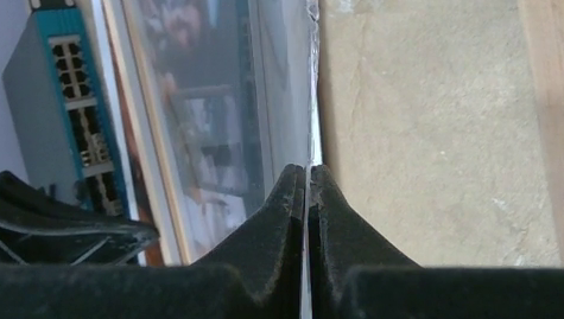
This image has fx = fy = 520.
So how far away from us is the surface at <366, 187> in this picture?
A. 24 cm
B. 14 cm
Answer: A
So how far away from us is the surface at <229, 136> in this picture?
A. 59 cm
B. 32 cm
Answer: B
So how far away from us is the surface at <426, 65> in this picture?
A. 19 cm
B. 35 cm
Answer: A
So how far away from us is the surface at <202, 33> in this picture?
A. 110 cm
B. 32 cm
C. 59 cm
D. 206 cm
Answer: B
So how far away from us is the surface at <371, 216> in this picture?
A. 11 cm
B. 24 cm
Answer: B
